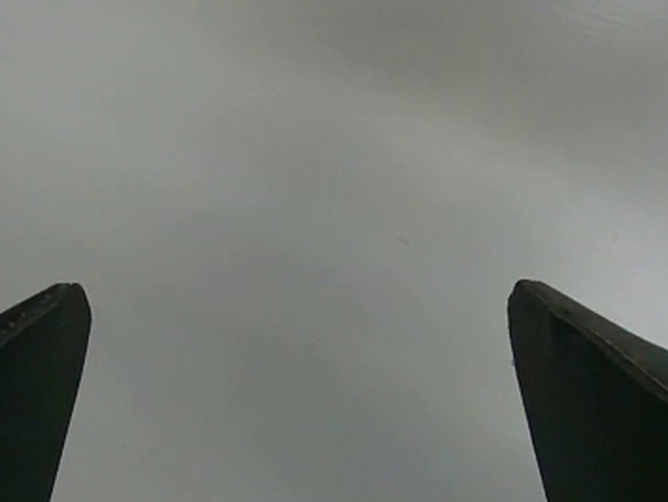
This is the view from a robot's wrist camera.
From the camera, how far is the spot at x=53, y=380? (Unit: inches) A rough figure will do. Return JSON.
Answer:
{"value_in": 5}
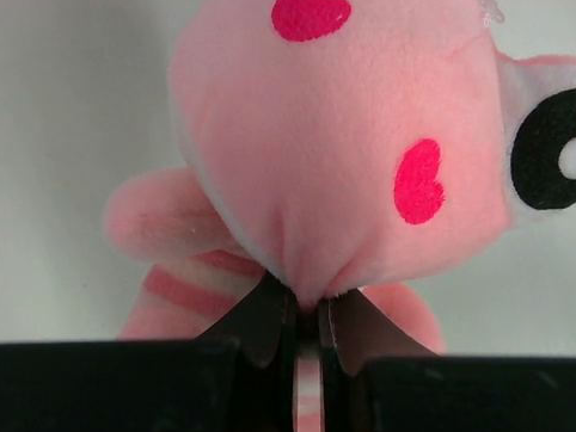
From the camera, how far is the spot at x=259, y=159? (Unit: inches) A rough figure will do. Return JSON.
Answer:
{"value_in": 4}
